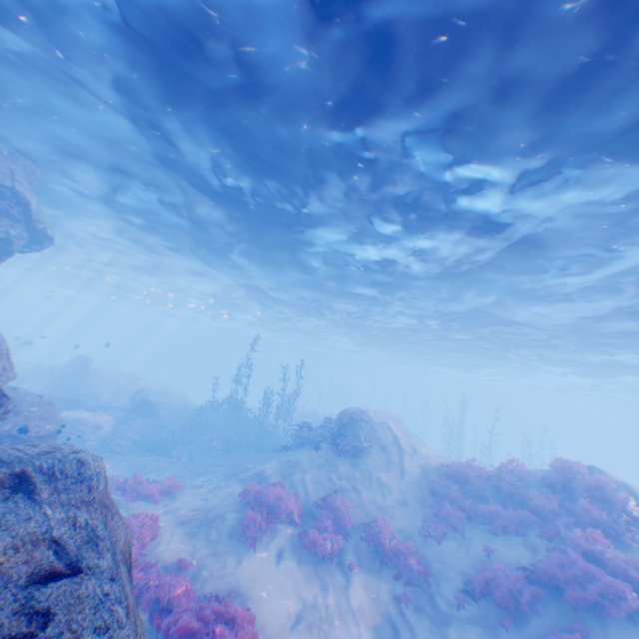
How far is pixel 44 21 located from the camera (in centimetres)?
797

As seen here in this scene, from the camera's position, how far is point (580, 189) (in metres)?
9.65

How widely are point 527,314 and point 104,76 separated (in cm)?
2371

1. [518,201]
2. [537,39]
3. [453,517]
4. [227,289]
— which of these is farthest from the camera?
[227,289]

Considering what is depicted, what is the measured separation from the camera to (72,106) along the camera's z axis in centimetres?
1070

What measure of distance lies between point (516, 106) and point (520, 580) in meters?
12.9

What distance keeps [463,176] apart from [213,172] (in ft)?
30.4

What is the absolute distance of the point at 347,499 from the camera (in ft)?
43.2

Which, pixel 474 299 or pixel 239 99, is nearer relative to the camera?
pixel 239 99

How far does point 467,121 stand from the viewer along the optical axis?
8227 millimetres

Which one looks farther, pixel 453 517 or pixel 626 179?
pixel 453 517

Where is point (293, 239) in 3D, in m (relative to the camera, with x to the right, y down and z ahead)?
(-1.41, -4.30, 17.08)

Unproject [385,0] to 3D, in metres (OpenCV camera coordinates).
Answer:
(1.27, -6.11, 6.12)

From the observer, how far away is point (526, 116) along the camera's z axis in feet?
25.5

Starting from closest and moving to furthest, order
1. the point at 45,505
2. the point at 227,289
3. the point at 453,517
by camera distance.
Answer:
1. the point at 45,505
2. the point at 453,517
3. the point at 227,289

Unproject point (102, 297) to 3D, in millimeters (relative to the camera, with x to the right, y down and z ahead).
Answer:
(-36618, -3788, 53875)

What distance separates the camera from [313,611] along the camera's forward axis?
8.89m

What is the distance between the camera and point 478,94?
24.6ft

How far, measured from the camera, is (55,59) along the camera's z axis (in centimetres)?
901

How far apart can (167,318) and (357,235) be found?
58.5 m

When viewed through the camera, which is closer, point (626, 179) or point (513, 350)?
point (626, 179)

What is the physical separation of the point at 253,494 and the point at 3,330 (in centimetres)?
6626

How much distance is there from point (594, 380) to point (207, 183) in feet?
149
